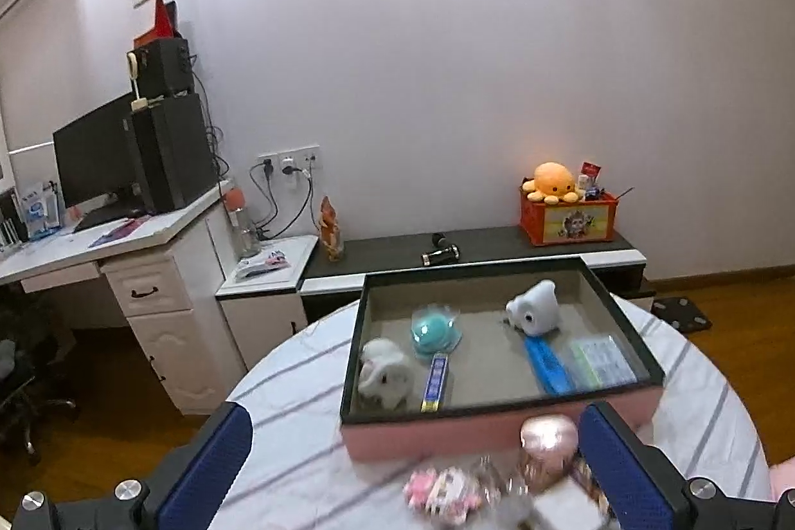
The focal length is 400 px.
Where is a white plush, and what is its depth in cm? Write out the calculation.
Pixel: (387, 376)
Endpoints: (361, 371), (412, 376)
Size in the image = sqrt((412 - 361)^2 + (376 - 371)^2) = 51 px
Actual size ≈ 4.8 cm
Depth = focal length * actual size / size in the image = 400 * 4.8 / 51 = 37.6 cm
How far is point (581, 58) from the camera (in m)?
1.204
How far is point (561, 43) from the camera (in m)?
1.180
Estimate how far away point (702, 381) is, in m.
0.337
